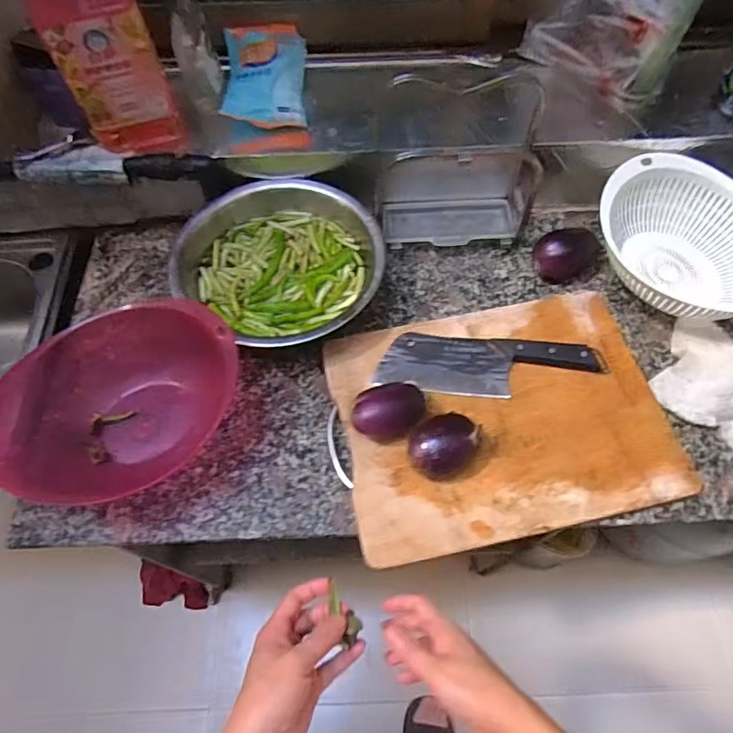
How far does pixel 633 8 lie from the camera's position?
603 mm

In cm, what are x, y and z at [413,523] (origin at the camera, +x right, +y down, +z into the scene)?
(5.3, 17.5, 57.2)

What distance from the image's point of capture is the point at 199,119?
717 mm

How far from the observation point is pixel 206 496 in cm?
61.1

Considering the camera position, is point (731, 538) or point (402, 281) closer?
point (402, 281)

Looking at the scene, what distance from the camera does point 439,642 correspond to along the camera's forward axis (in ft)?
1.351

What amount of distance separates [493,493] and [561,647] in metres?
0.882

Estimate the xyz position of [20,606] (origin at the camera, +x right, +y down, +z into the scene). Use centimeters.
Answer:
(-85.0, 58.9, 126.3)

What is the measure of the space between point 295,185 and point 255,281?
0.521 ft

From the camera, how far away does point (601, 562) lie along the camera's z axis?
1.279m

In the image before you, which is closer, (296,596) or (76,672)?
(296,596)

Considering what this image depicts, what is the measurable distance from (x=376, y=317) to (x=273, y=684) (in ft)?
1.552

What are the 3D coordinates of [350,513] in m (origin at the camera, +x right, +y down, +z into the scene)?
(-0.018, 0.171, 0.598)

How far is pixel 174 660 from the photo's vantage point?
1.488 m

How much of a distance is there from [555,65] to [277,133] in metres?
0.432

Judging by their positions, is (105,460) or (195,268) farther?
(195,268)

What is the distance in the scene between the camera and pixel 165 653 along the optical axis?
1.480 metres

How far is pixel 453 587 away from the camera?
1.233 meters

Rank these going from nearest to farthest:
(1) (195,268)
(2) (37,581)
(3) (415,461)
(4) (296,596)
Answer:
(4) (296,596), (3) (415,461), (1) (195,268), (2) (37,581)

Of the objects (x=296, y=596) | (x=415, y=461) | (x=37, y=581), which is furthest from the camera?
(x=37, y=581)

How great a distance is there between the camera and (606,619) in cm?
123.4

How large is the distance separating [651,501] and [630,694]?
83.7 cm
